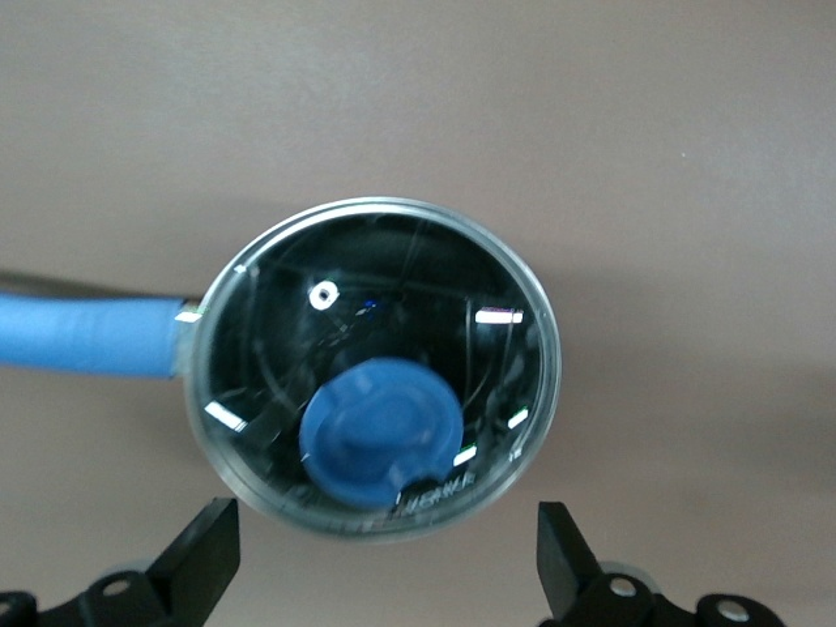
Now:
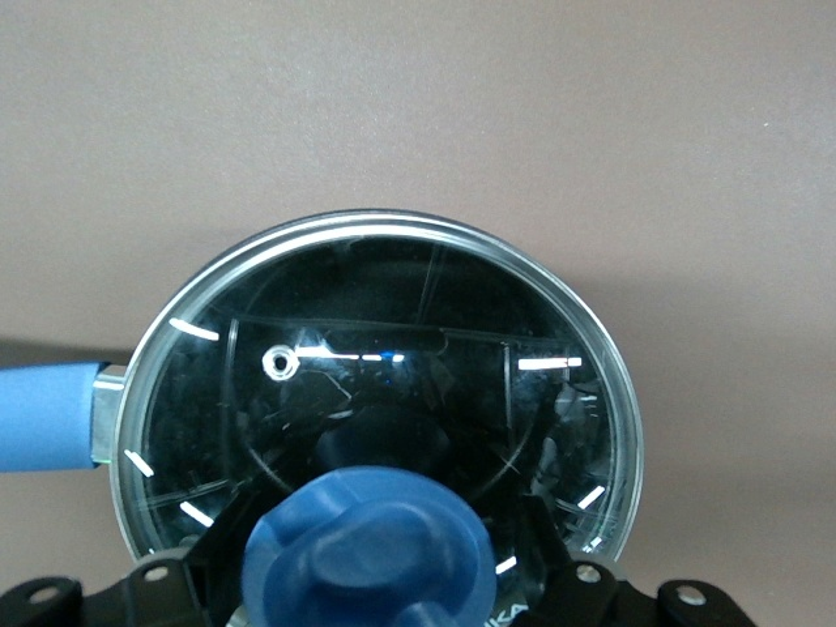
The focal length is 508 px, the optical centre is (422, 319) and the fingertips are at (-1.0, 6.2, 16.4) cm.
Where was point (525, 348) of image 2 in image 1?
[483, 303]
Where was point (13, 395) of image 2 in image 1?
[125, 319]
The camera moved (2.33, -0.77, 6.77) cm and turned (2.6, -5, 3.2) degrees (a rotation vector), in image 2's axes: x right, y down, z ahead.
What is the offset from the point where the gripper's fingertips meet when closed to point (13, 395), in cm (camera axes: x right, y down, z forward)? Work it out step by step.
In image 1: (125, 319)
Lens distortion: small
Corrected for the turn = (125, 319) rotated by (-2.6, 5, -3.2) degrees = (182, 356)
Shift in x = 182 - 13 = 169 px
Pixels from centre = 182 - 422 = -240 px
Depth = (focal length · move right - pixels from centre · move ahead) / shift = (508 · 2.33 - (-240) · 6.77) / 169 = (1183.64 - (-1624.8)) / 169 = 2808.44 / 169 = 16.6 cm
Right of the camera = (x - centre x) · depth / focal length = (13 - 422) · 16.6 / 508 = -13.4 cm
Down from the camera = (y - centre y) · depth / focal length = (395 - 319) · 16.6 / 508 = 2.5 cm
Offset = (right, down, depth) - fingertips = (-13.4, 2.5, 16.6) - (-1.0, 6.2, 16.4) = (-12.4, -3.7, 0.2) cm
Would the fingertips close on that exact spot? no
